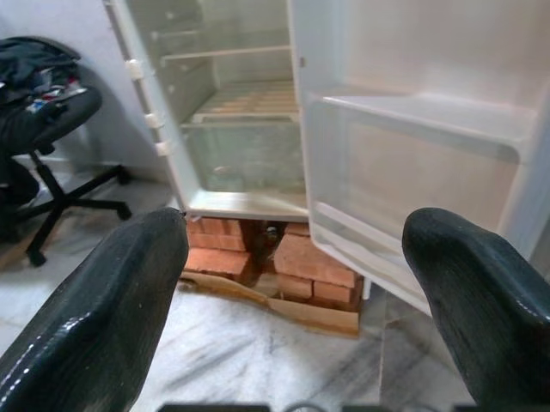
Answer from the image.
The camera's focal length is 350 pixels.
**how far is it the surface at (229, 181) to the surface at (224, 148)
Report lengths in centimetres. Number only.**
11

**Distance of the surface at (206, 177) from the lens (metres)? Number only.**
1.04

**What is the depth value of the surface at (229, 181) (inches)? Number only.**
40

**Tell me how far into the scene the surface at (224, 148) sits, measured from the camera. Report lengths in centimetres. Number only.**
96

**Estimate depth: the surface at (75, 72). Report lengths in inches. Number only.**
51

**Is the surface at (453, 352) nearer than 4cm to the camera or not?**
Nope.

